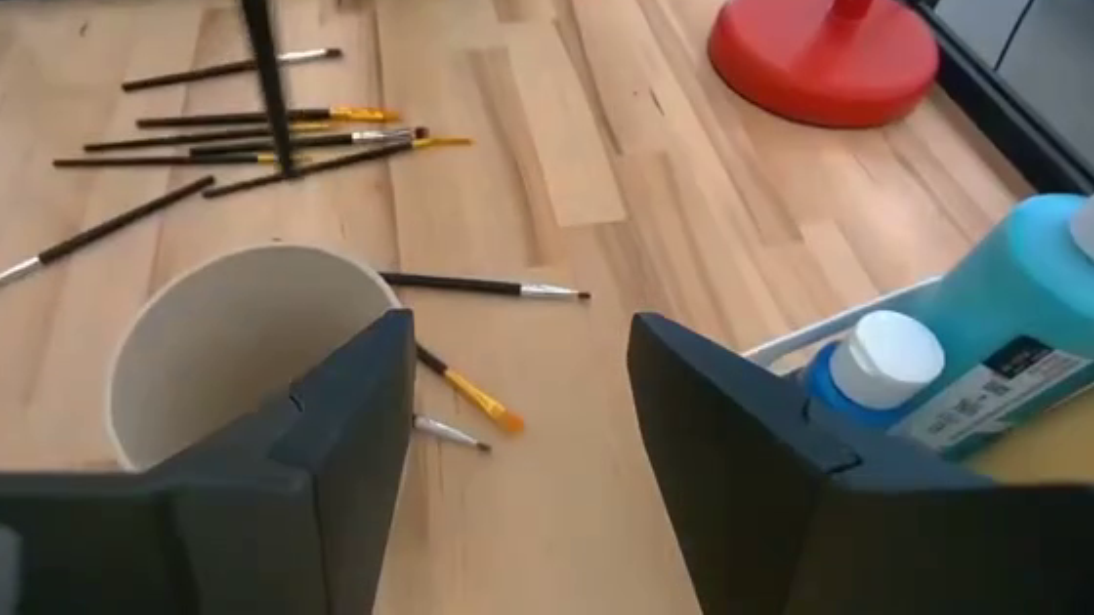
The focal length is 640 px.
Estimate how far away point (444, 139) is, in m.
0.405
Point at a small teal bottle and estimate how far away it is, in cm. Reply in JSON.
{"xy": [1009, 311], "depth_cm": 18.5}
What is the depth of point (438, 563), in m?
0.260
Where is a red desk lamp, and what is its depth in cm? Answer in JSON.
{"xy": [821, 49], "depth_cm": 41.9}
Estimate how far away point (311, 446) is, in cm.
6.2
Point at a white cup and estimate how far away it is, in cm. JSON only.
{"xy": [249, 321], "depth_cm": 21.6}
